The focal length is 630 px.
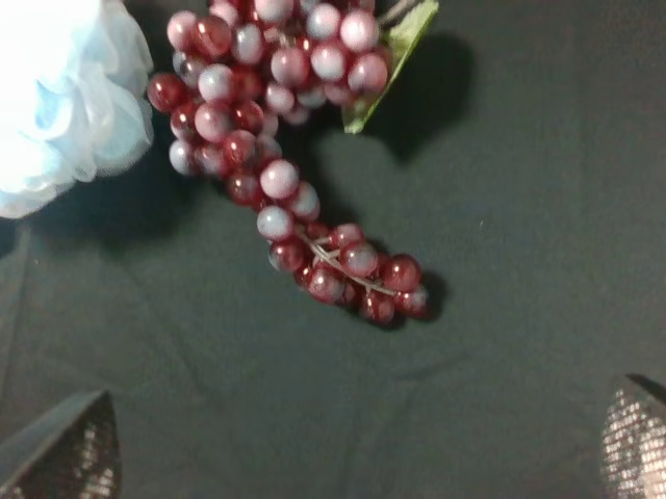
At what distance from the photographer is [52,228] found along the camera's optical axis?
380 millimetres

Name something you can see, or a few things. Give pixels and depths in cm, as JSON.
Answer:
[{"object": "grapes", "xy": [279, 181], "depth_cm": 31.5}]

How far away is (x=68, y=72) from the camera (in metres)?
0.304

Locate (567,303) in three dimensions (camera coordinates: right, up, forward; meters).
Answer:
(0.124, -0.028, 0.340)

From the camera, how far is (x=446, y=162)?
1.169 feet

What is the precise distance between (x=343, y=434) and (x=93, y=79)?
0.736 feet

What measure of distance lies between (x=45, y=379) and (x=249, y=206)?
16.1 centimetres

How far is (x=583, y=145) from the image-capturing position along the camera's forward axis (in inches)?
13.72

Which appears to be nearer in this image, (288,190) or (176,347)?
(288,190)

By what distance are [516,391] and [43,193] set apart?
0.267 m

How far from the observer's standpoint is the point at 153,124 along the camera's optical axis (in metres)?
0.380

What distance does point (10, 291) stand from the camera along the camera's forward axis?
1.241 ft

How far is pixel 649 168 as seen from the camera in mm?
343

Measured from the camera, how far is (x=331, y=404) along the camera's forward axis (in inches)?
13.71

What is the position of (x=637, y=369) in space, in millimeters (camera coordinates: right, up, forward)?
(156, -62, 332)

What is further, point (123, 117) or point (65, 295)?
point (65, 295)

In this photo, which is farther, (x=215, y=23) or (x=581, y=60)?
(x=581, y=60)

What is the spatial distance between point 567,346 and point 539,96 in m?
0.138
